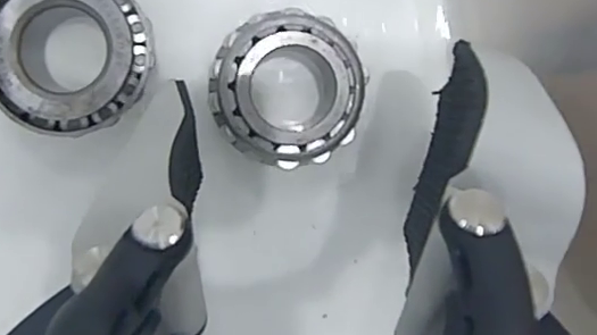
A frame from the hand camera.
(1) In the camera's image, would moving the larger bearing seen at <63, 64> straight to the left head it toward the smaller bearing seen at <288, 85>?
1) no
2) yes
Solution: 1
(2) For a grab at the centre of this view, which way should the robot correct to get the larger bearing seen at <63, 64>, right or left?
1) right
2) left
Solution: 2
